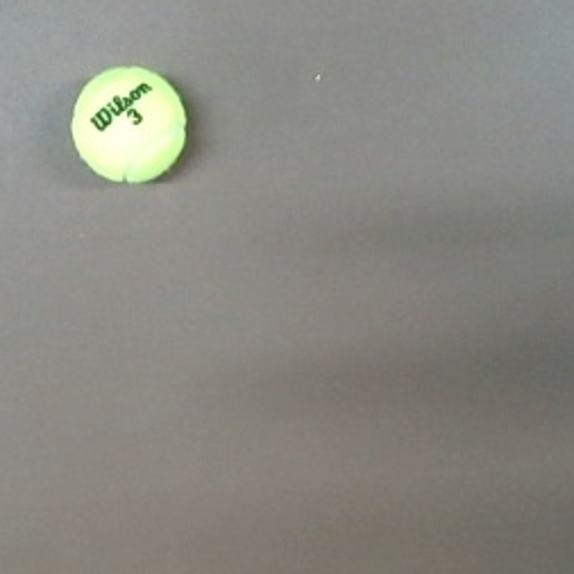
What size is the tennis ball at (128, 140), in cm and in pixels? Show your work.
Physical span ≈ 6.7 cm
Opposite edges: (128, 66), (128, 182)
Span in pixels = 182 - 66 = 116 px
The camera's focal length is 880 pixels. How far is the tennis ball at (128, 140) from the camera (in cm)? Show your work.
Depth = focal length · physical span / span in pixels = 880 · 6.7 / 116 = 50.8 cm
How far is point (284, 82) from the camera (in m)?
0.561
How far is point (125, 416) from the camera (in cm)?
61.8
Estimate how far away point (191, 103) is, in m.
0.565
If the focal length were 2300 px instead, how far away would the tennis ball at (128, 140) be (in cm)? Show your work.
Depth = focal length · physical span / span in pixels = 2300 · 6.7 / 116 = 132.8 cm
